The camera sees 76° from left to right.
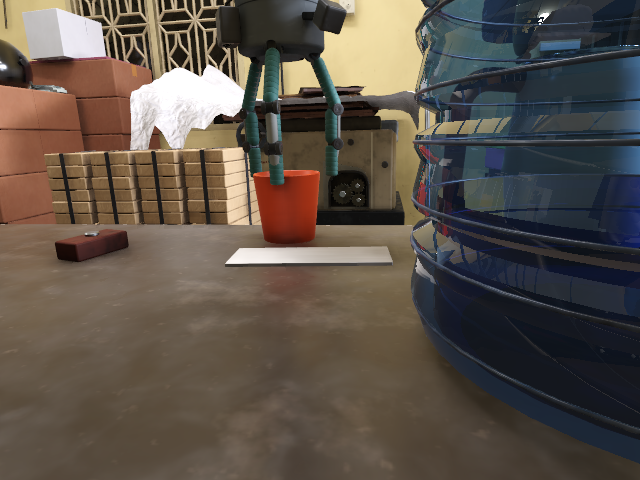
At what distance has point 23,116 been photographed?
80.08 inches

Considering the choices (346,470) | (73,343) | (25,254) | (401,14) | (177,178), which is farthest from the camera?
(401,14)

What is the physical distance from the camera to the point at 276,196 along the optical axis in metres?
0.484

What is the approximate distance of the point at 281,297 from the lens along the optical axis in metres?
0.335

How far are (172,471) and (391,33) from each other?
8.919ft

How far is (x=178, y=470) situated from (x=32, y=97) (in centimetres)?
251.7

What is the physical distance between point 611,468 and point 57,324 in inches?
13.13

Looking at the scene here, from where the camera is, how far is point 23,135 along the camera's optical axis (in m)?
2.041

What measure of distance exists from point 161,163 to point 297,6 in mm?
1093

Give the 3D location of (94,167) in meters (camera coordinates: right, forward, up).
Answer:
(-0.783, 1.426, 0.252)

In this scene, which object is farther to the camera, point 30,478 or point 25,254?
point 25,254

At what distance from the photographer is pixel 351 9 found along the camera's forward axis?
2.433 m

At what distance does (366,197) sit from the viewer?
6.121ft

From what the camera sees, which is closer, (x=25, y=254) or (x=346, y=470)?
(x=346, y=470)

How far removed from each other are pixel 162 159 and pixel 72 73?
4.986 feet

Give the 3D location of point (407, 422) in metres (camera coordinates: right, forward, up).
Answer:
(0.040, 0.185, -0.082)

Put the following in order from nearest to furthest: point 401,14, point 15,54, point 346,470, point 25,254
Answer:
point 346,470
point 25,254
point 15,54
point 401,14

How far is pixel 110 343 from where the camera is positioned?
267 mm

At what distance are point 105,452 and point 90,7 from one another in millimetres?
3335

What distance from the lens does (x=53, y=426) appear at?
190 mm

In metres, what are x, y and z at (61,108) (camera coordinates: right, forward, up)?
(-1.432, 2.274, 0.728)

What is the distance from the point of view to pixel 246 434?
181 mm

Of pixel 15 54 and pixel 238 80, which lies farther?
pixel 238 80
